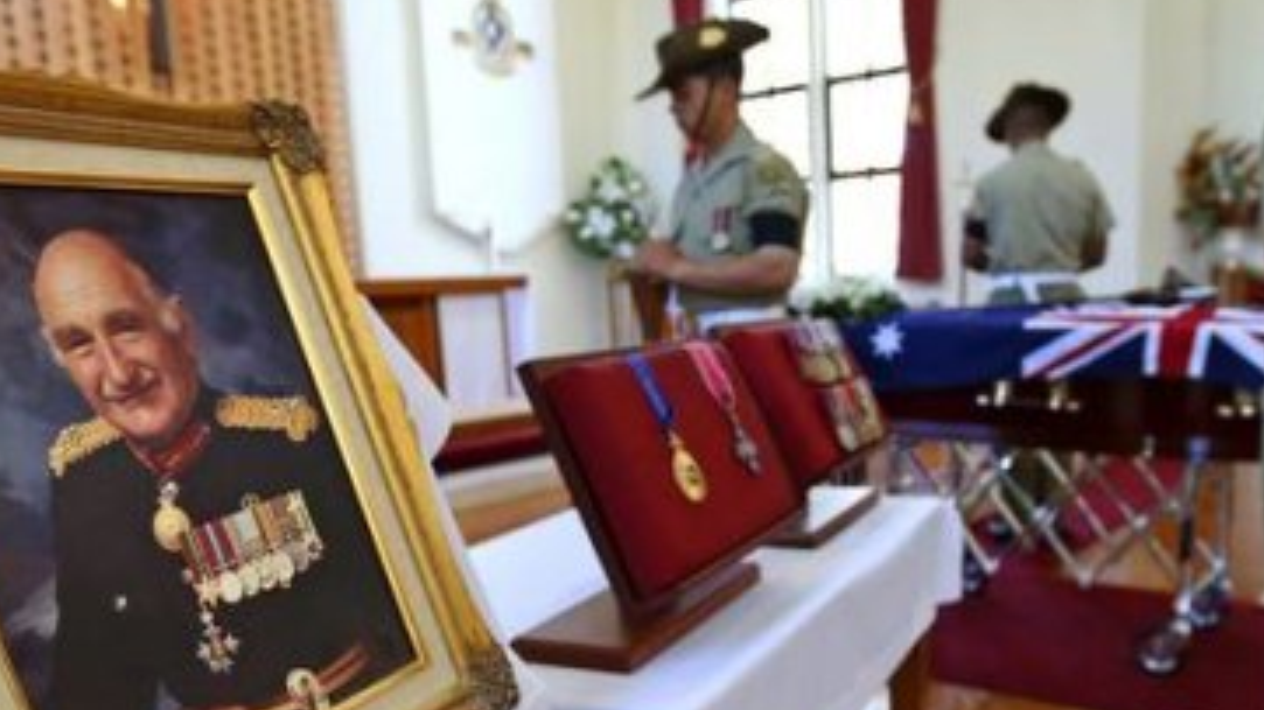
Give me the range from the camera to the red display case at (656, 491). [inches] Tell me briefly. 50.5 inches.
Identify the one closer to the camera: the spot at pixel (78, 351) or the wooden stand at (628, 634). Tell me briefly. Looks like the spot at pixel (78, 351).
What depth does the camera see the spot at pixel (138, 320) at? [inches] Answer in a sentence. I'd estimate 32.6 inches.
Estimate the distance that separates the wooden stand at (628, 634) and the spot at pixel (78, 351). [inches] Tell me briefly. 24.7 inches
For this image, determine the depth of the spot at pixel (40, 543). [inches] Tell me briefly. Estimated at 29.4 inches.
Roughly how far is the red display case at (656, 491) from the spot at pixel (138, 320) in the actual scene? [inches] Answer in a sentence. That's roughly 23.3 inches.
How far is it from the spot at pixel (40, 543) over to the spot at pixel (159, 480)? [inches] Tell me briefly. Approximately 3.4 inches.
